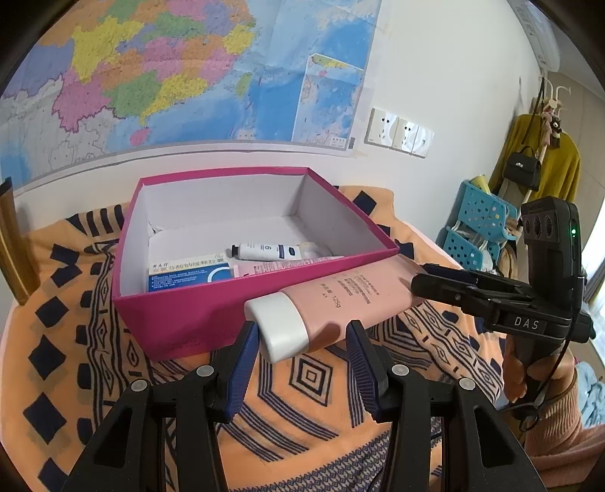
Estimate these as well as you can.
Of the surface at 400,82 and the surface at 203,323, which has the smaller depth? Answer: The surface at 203,323
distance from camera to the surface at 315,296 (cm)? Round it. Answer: ~14 cm
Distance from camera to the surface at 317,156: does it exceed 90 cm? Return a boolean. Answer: False
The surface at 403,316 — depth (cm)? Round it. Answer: ~31 cm
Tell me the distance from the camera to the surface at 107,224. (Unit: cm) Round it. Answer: ~28 cm
